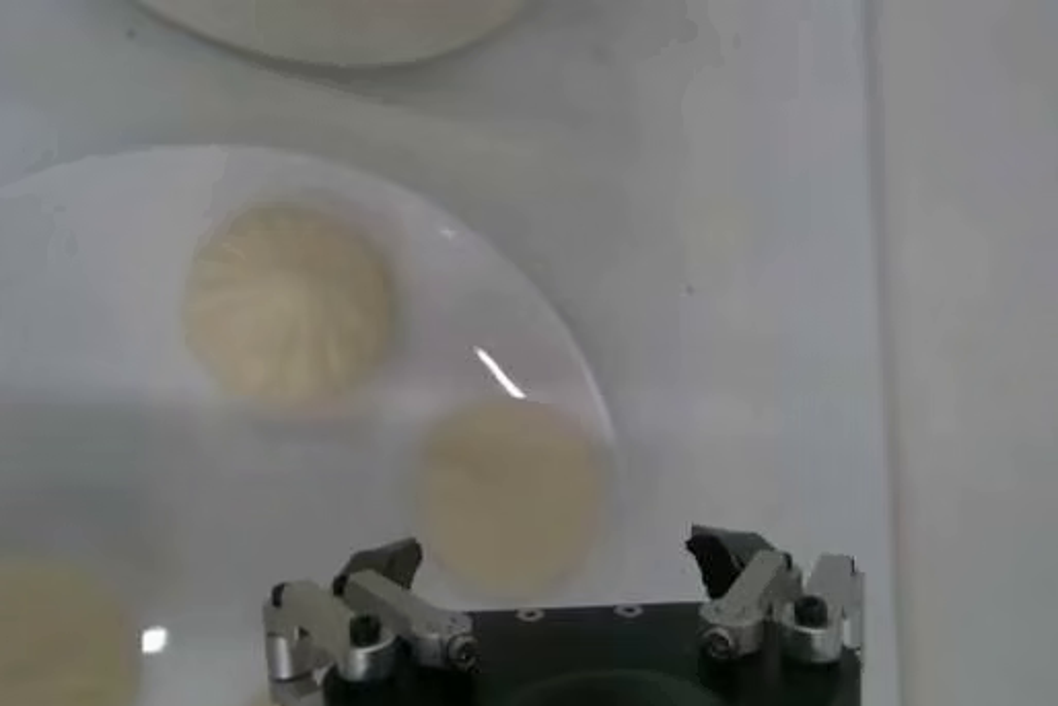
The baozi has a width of 0.08 m.
